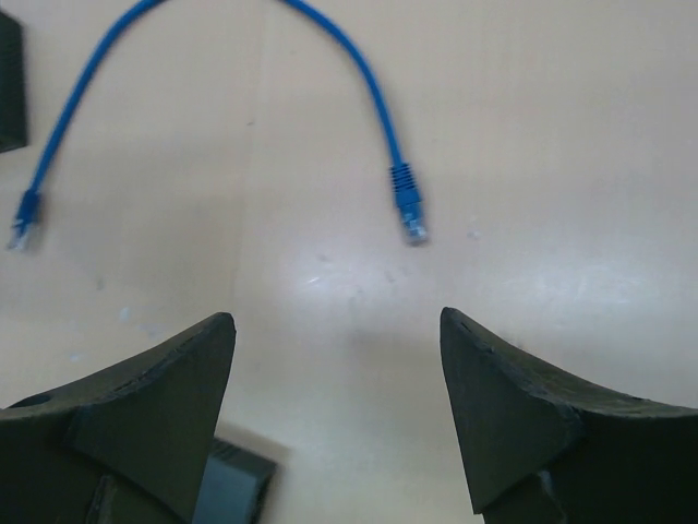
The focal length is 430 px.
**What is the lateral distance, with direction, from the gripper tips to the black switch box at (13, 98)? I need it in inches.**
9.2 in to the left, approximately.

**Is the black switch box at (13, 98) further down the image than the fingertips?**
No.

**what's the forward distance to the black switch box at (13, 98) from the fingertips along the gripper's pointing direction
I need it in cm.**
20.5 cm more.

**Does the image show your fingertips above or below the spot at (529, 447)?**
The fingertips appear above the spot at (529, 447) in the image.

